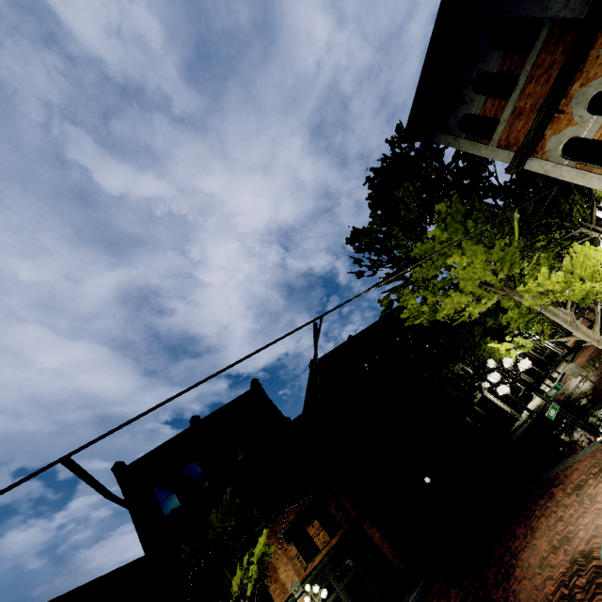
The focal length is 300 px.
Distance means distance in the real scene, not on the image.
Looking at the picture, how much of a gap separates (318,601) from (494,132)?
63.3 feet

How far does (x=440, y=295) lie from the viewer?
31.1 ft

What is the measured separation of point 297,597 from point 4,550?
296 feet

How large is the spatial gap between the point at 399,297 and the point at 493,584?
31.2ft

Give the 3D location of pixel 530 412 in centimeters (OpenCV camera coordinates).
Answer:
(1628, 789, 2131)

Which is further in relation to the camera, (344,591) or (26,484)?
(26,484)

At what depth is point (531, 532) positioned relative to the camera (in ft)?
31.4

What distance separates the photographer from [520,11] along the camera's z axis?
7215 mm

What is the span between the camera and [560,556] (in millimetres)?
7516

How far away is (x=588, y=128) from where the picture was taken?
7172 mm

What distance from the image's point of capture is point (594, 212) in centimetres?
1508

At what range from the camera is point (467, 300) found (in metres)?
9.30

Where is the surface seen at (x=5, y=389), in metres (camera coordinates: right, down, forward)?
(-77.21, 23.20, 78.56)

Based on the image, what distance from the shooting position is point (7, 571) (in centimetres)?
6397

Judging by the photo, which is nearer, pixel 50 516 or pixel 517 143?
pixel 517 143

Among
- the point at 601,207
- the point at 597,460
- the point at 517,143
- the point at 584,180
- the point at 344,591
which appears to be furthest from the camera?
the point at 344,591

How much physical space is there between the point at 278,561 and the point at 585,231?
78.3ft

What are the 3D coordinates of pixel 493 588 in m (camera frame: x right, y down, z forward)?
(5.88, 8.78, 9.20)

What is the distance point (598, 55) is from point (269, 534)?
905 inches

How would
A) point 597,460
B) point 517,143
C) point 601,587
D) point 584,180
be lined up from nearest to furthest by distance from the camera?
point 601,587
point 584,180
point 517,143
point 597,460

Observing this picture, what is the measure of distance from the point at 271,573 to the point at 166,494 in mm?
7534

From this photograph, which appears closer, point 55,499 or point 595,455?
point 595,455

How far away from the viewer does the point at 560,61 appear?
7137mm
